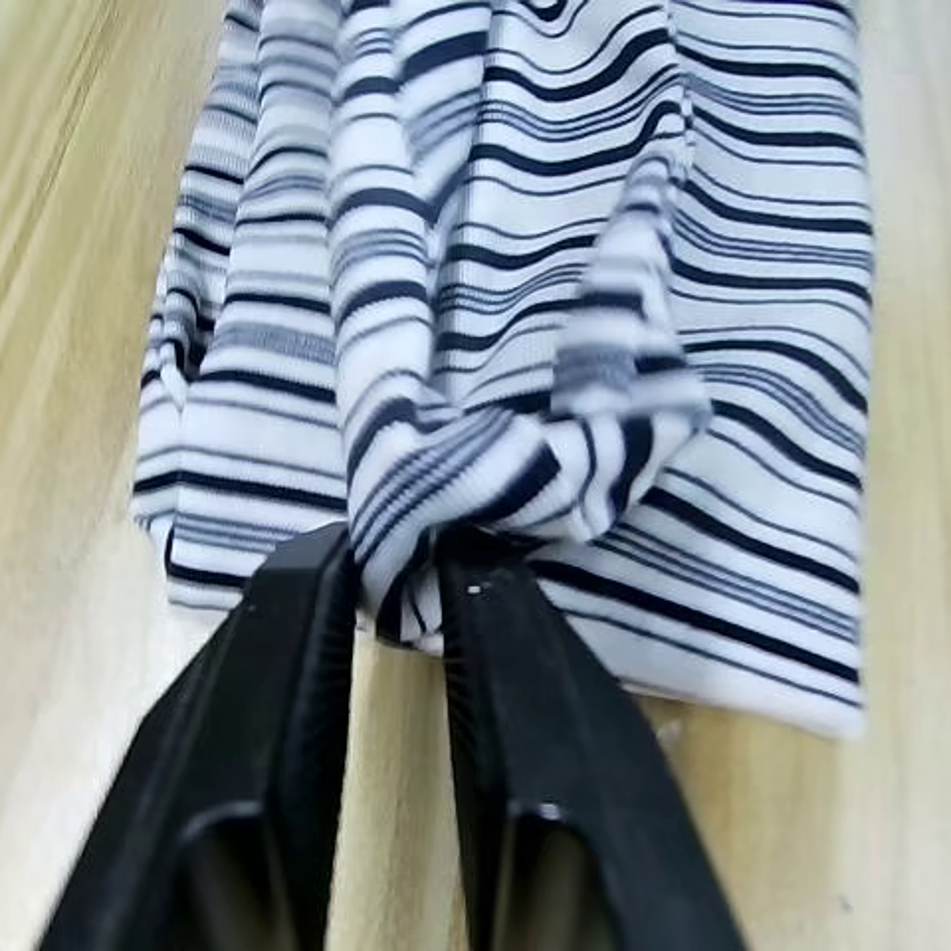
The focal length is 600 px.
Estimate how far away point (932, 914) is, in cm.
12.3
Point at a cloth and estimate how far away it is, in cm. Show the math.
Location: (518, 268)
Opposite edges: (148, 352), (867, 368)
Apparent size = √((867 - 148)² + (368 - 352)²) = 719 px
Actual size ≈ 15.6 cm
Distance = focal length · actual size / apparent size = 600 · 15.6 / 719 = 13.0 cm
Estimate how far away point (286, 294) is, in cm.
12.5
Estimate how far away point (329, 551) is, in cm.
7.7
